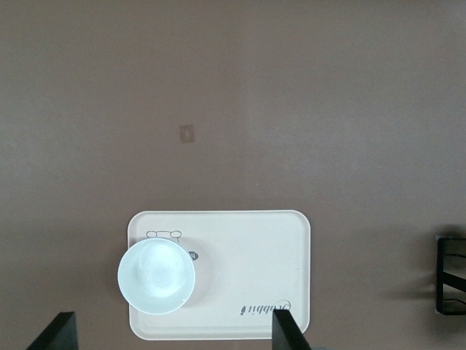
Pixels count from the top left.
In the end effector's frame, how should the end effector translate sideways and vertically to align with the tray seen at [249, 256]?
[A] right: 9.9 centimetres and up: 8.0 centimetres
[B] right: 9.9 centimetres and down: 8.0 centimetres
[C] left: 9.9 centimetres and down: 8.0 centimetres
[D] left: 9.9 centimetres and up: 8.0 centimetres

B

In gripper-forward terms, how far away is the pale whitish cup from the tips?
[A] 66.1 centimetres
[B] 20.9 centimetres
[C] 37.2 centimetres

C

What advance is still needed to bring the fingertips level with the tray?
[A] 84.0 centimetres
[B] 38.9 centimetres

B

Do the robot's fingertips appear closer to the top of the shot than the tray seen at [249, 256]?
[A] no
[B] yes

A

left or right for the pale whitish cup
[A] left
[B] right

A

